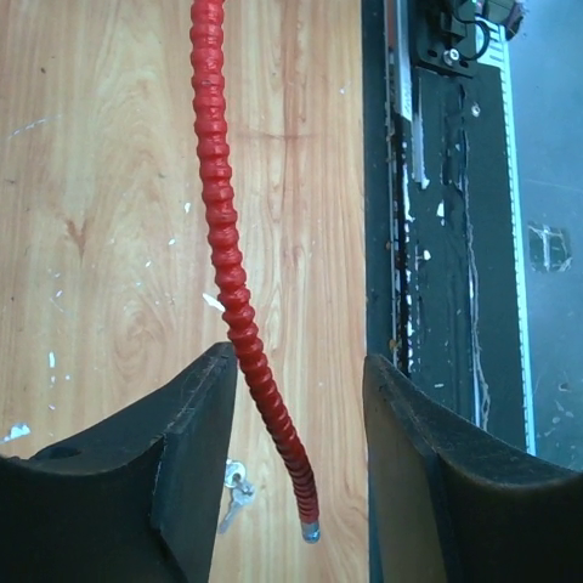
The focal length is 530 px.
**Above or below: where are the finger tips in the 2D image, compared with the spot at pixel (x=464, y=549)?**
Above.

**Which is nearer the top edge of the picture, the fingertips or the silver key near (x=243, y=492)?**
The fingertips.

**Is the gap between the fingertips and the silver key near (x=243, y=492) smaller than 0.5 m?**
Yes.

